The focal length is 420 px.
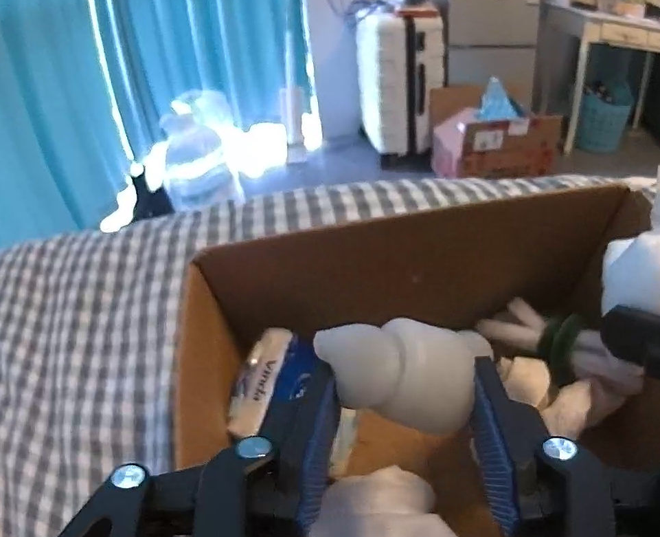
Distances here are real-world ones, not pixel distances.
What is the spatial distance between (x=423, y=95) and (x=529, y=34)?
1.746 ft

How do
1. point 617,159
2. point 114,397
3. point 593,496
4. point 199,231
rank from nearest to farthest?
point 593,496 < point 114,397 < point 199,231 < point 617,159

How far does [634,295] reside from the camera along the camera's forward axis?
0.111m

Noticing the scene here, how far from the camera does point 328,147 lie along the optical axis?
1.979m

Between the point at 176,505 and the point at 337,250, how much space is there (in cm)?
13.2

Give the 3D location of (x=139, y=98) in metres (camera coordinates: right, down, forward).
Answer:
(-0.963, -0.809, 1.813)

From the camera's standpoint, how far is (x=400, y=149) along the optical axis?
1.704 meters

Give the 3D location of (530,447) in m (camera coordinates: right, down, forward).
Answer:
(0.039, 0.037, 0.073)

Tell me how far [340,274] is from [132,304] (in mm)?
209

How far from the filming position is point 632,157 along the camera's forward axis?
5.369ft

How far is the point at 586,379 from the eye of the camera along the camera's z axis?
183 millimetres

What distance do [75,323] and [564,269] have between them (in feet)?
1.208

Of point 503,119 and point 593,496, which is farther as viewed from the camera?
point 503,119

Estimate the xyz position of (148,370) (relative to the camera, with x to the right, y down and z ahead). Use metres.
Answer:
(-0.131, 0.071, 0.276)

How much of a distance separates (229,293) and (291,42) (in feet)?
6.346

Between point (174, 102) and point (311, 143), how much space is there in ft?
2.328

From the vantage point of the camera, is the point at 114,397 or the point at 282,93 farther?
the point at 282,93

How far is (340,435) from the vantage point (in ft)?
0.655

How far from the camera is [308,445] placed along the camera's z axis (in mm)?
83

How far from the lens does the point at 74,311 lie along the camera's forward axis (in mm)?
320

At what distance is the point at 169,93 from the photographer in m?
1.873

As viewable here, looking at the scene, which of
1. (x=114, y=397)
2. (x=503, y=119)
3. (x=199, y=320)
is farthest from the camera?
(x=503, y=119)

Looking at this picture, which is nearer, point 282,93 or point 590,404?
point 590,404
